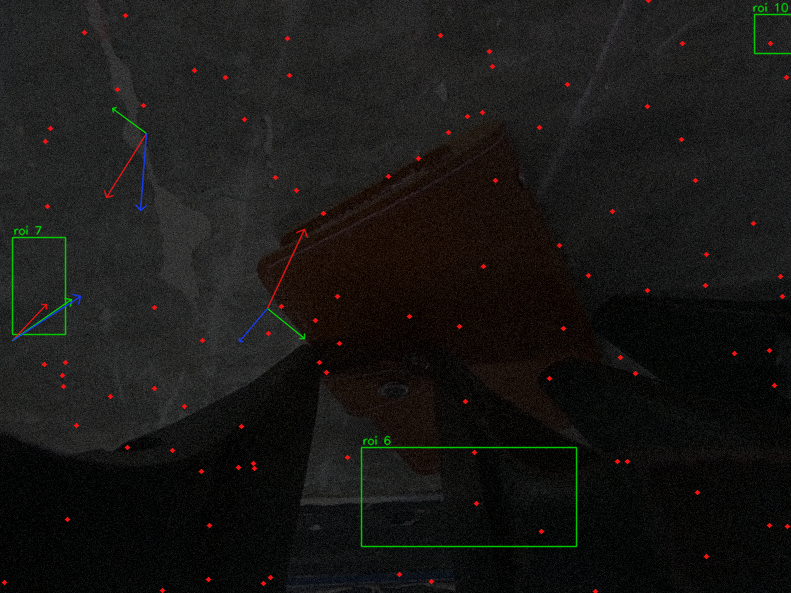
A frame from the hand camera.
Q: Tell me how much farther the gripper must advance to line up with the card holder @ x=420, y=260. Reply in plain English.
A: 1.2 centimetres from the fingertips.
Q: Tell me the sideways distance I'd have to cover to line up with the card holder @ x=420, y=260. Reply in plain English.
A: Around 0.6 centimetres right.
